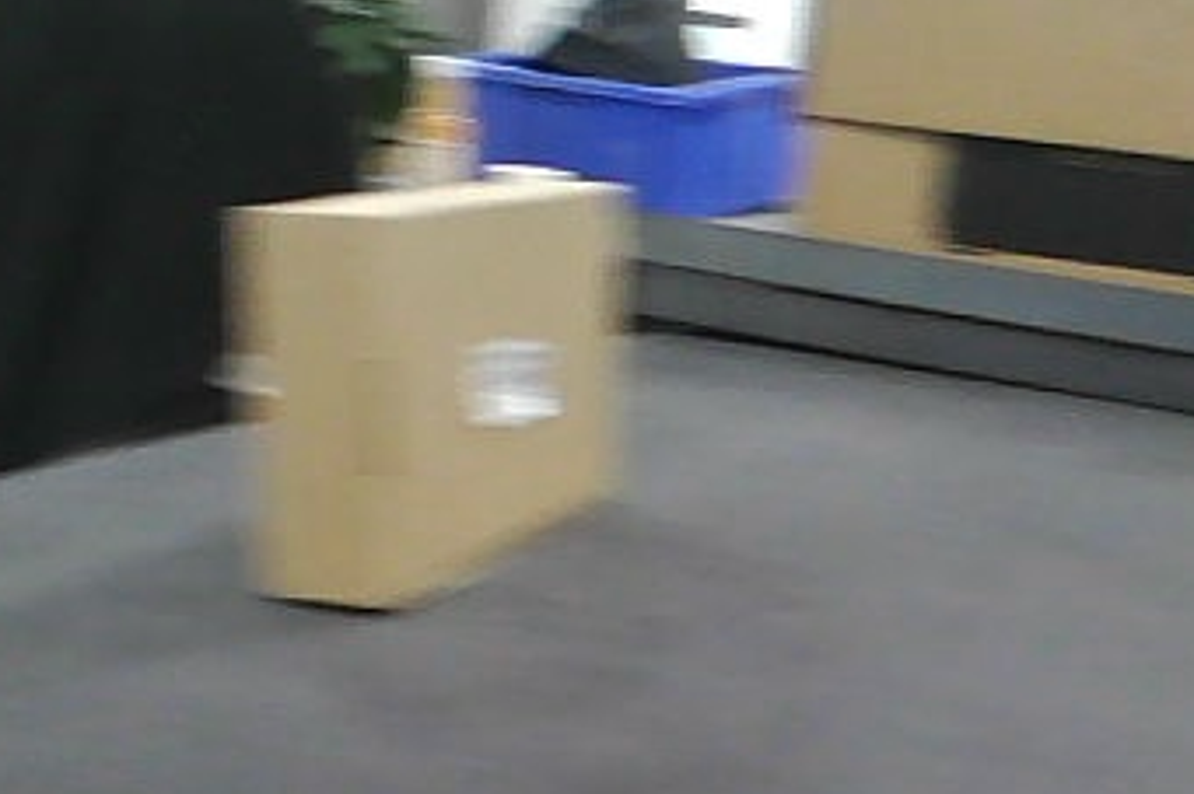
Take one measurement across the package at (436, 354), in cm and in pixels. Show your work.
Physical size ≈ 15.6 cm
Endpoints: (426, 189), (451, 584)
Apparent size = √((451 - 426)² + (584 - 189)²) = 396 px
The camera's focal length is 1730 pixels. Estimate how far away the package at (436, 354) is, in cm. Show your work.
Distance from the camera = focal length · physical size / apparent size = 1730 · 15.6 / 396 = 68.2 cm
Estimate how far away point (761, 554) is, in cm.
78.9
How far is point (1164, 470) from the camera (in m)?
0.987
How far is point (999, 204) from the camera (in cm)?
132.5
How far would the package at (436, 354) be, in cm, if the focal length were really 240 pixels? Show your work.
Distance from the camera = focal length · physical size / apparent size = 240 · 15.6 / 396 = 9.5 cm
